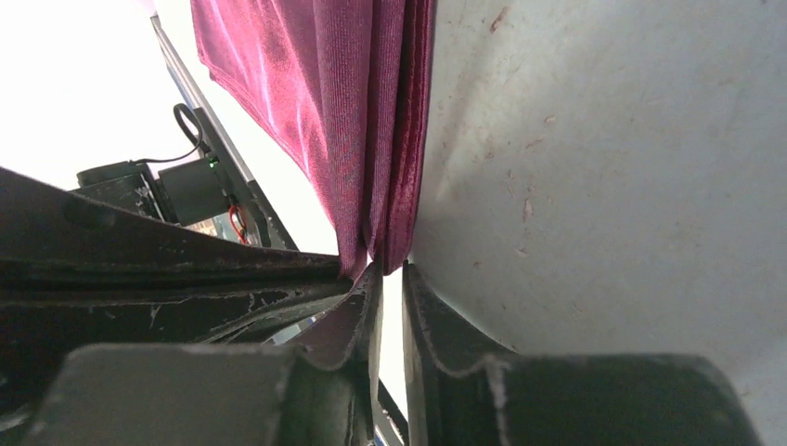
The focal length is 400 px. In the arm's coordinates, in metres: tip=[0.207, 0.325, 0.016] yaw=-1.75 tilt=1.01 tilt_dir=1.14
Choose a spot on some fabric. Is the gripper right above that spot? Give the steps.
Fabric: at (351, 141)
Where the gripper would land: (406, 262)
Gap right in the picture ~ -0.003 m
Gap up in the picture ~ 0.053 m
Picture right, in the arm's axes = (cos(yaw), sin(yaw)) = (cos(-1.75), sin(-1.75)) = (-0.178, -0.984)
Picture up, in the arm's axes = (-sin(yaw), cos(yaw)) = (0.984, -0.178)
Move = gap right * picture right + gap up * picture up = -0.003 * (-0.178, -0.984) + 0.053 * (0.984, -0.178) = (0.053, -0.006) m
Target = tip + move = (0.207, 0.325) + (0.053, -0.006) = (0.260, 0.319) m
Distance to move = sqrt(0.053**2 + (-0.006)**2) = 0.053 m
Lined up (within 0.02 m)? 0.053 >= 0.02, so no
